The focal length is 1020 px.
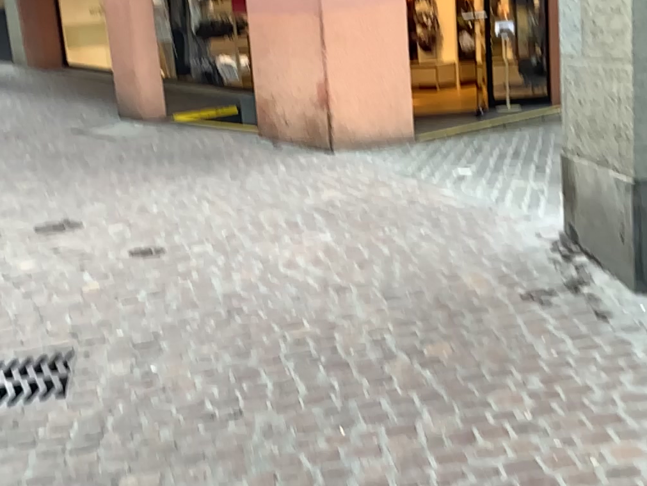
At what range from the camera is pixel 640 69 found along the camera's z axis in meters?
3.98

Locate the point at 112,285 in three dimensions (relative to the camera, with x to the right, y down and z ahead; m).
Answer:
(-1.00, 0.20, 4.83)

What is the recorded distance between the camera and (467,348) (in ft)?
12.3

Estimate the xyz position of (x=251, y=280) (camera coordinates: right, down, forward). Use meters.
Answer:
(-0.33, 0.17, 4.72)

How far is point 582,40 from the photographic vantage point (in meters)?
4.50

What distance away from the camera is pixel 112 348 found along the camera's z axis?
403 cm

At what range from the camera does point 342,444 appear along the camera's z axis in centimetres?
305

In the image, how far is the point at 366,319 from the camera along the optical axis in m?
4.12

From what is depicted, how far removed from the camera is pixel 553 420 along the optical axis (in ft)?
10.2

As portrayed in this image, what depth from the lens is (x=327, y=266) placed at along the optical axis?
15.9 feet

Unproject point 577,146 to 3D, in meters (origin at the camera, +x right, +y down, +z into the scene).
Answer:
(1.15, -0.44, 4.65)

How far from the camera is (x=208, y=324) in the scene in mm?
4202
